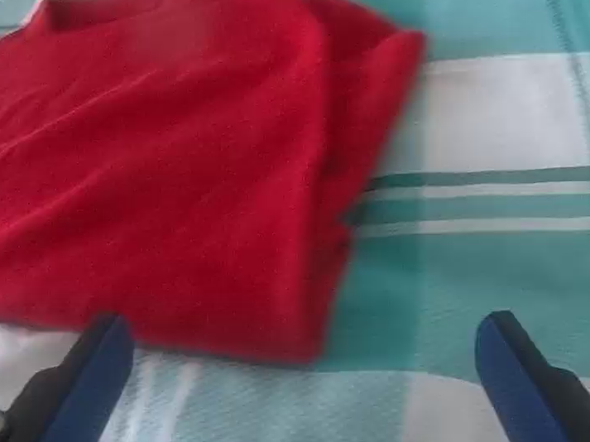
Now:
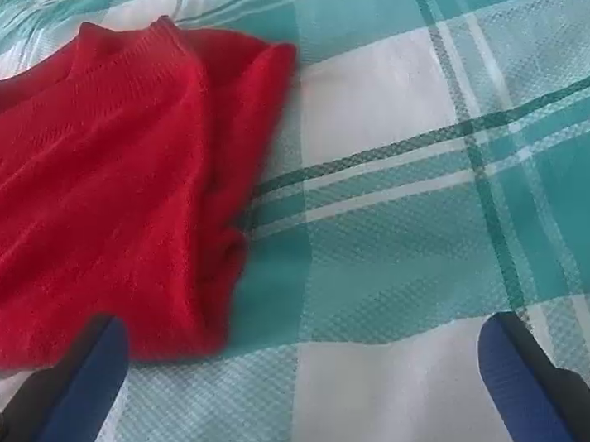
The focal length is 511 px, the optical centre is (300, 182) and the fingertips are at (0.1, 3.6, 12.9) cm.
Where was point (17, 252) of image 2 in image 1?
[81, 194]
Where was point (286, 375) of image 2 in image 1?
[393, 406]
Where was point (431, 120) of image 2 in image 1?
[563, 155]
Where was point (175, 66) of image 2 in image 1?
[289, 26]
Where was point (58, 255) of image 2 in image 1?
[132, 209]
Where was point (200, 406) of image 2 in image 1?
[287, 422]
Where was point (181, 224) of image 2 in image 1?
[291, 208]
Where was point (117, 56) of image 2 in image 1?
out of view
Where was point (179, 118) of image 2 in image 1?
[292, 84]
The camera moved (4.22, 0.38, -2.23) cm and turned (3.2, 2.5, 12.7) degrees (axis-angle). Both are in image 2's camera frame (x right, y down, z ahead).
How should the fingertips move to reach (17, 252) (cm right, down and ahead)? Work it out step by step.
In image 1: (81, 194)
Lens distortion: too large to triangulate
Estimated depth ≈ 22.2 cm
Right of the camera ≈ -13.9 cm
Down from the camera ≈ 3.5 cm
Offset = (right, down, depth) - fingertips = (-13.9, 3.5, 22.2) - (0.1, 3.6, 12.9) = (-14.0, -0.1, 9.3) cm
Would the fingertips close on that exact spot? no
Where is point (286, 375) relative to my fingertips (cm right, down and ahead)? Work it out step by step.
In image 1: (393, 406)
Lens distortion: too large to triangulate
Estimated depth ≈ 16.3 cm
Right of the camera ≈ -0.5 cm
Down from the camera ≈ 6.5 cm
Offset = (right, down, depth) - fingertips = (-0.5, 6.5, 16.3) - (0.1, 3.6, 12.9) = (-0.6, 2.9, 3.4) cm
Would the fingertips close on that exact spot? no
